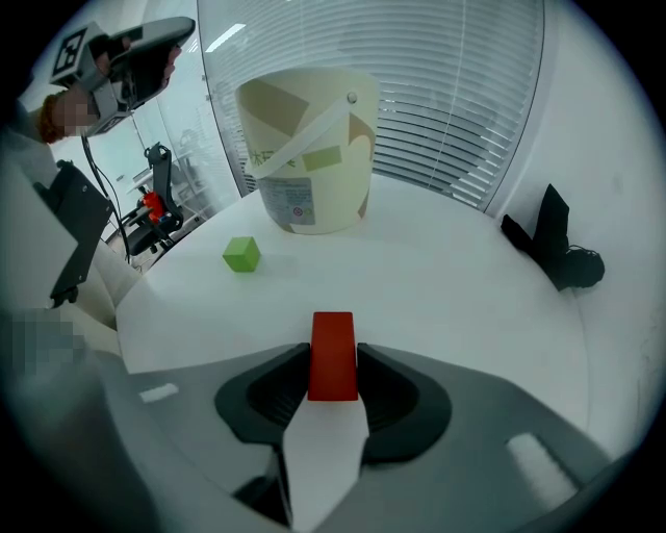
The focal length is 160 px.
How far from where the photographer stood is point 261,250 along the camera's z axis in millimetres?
197

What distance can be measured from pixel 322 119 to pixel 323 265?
0.485 ft

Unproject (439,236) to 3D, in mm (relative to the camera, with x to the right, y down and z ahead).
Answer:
(162, -44, 217)

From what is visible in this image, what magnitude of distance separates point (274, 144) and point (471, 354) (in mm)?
281

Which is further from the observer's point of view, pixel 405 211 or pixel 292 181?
pixel 405 211

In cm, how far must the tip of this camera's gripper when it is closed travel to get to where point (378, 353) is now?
3.9

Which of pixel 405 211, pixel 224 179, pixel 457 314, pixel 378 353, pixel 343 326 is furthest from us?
pixel 224 179

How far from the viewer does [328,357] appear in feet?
0.331

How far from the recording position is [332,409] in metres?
0.094

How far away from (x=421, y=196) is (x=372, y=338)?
0.316 meters

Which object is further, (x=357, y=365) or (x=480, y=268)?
(x=480, y=268)

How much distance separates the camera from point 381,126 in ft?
1.015

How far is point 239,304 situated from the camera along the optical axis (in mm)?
148

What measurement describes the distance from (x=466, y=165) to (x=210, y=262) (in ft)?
1.779

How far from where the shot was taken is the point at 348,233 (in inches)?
8.53

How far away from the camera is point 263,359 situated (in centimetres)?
7.3

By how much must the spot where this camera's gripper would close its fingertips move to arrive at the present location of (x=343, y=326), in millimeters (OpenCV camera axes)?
(14, -6, 9)

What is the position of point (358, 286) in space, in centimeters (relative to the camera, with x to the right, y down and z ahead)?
(2.4, 2.3, 16.3)

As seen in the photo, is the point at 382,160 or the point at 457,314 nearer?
the point at 457,314

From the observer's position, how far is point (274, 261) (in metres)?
0.184

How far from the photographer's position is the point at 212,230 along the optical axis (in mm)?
229

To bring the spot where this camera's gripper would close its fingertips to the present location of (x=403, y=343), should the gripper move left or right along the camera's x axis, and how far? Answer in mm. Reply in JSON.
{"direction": "right", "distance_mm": 68}

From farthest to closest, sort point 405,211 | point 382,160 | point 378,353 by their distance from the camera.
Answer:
1. point 382,160
2. point 405,211
3. point 378,353

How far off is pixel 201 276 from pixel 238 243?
0.251 feet

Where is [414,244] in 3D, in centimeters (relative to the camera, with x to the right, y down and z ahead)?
(11.1, -2.9, 20.5)

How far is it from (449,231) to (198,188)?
5.680 ft

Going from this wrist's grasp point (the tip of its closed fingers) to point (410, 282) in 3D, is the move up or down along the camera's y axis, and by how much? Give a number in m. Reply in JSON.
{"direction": "up", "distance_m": 0.033}
